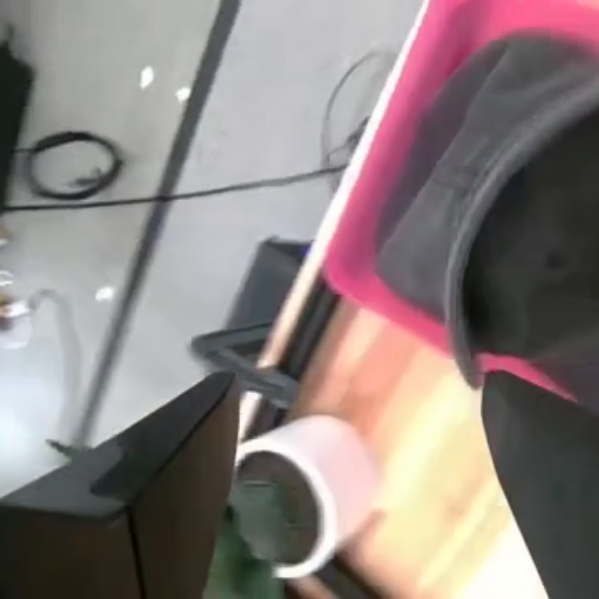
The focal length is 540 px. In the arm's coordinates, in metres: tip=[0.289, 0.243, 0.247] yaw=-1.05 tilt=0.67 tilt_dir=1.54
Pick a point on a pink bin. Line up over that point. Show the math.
Pink bin: pixel (365, 237)
Going straight down, the gripper lands at: (545, 337)
Error right in the picture ≈ -0.112 m
Error up in the picture ≈ 0.056 m
Picture right, in the arm's axes = (cos(yaw), sin(yaw)) = (cos(-1.05), sin(-1.05)) = (0.498, -0.867)
Picture up, in the arm's axes = (-sin(yaw), cos(yaw)) = (0.867, 0.498)
Move = error right * picture right + error up * picture up = -0.112 * (0.498, -0.867) + 0.056 * (0.867, 0.498) = (-0.007, 0.125) m
New position = tip + move = (0.289, 0.243) + (-0.007, 0.125) = (0.282, 0.368) m
Distance to move = sqrt((-0.007)^2 + 0.125^2) = 0.125 m
Already lined up (within 0.02 m)? 0.125 >= 0.02, so no
